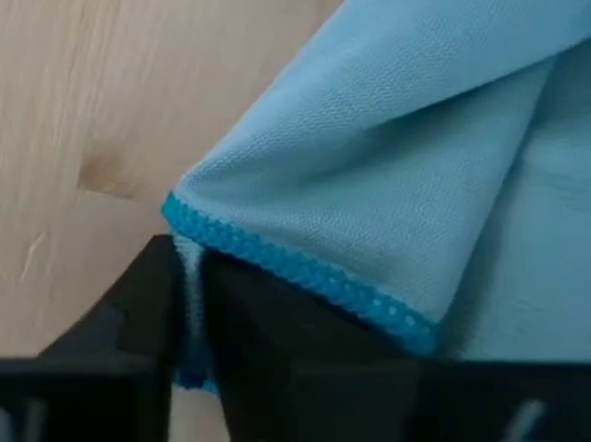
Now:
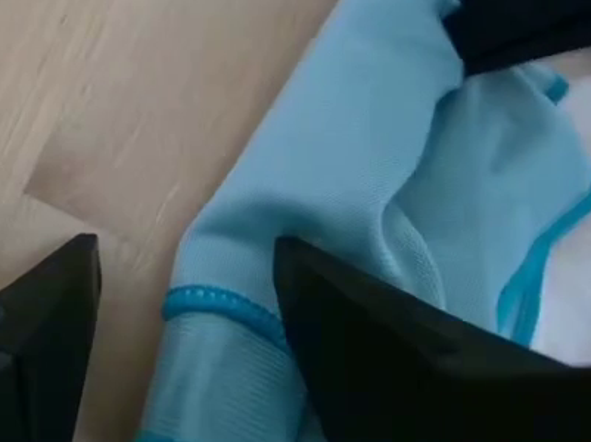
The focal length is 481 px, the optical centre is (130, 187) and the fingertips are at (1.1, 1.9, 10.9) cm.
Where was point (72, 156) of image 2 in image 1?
[116, 145]
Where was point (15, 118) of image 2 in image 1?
[61, 126]
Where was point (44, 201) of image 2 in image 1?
[95, 190]
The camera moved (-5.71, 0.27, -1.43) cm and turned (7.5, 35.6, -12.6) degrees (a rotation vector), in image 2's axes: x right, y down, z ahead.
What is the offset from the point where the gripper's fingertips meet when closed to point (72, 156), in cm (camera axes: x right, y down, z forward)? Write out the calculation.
Same point in image 1: (116, 145)
Lens distortion: small
Without the rotation = (116, 145) rotated by (-7.5, -35.6, 12.6) degrees = (-227, 165)
Disparity in x = -227 − 72 = -299 px
Pixels from centre = -227 − 130 = -357 px
Depth = (focal length × move right − pixels from centre × move ahead) ÷ disparity = (481 × (-5.71) − (-357) × (-1.43)) ÷ (-299) = (-2746.51 − 510.51) ÷ (-299) = -3257.02 ÷ (-299) = 10.9 cm
Right of the camera = (x − centre x) × depth ÷ focal length = (72 − 130) × 10.9 ÷ 481 = -1.3 cm
Down from the camera = (y − centre y) × depth ÷ focal length = (156 − 187) × 10.9 ÷ 481 = -0.7 cm
From the fingertips = (right, down, depth) − fingertips = (-1.3, -0.7, 10.9) − (1.1, 1.9, 10.9) = (-2.4, -2.6, 0.0) cm
If I closed now, would that point be between the fingertips? no
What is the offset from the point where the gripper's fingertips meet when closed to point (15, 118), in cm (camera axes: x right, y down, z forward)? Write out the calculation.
Same point in image 1: (61, 126)
Lens distortion: small
Without the rotation = (61, 126) rotated by (-7.5, -35.6, 12.6) degrees = (-308, 121)
Disparity in x = -308 − 15 = -323 px
Pixels from centre = -308 − 130 = -438 px
Depth = (focal length × move right − pixels from centre × move ahead) ÷ disparity = (481 × (-5.71) − (-438) × (-1.43)) ÷ (-323) = (-2746.51 − 626.34) ÷ (-323) = -3372.85 ÷ (-323) = 10.4 cm
Right of the camera = (x − centre x) × depth ÷ focal length = (15 − 130) × 10.4 ÷ 481 = -2.5 cm
Down from the camera = (y − centre y) × depth ÷ focal length = (118 − 187) × 10.4 ÷ 481 = -1.5 cm
From the fingertips = (right, down, depth) − fingertips = (-2.5, -1.5, 10.4) − (1.1, 1.9, 10.9) = (-3.6, -3.4, -0.5) cm
If I closed now, would that point be between the fingertips? no
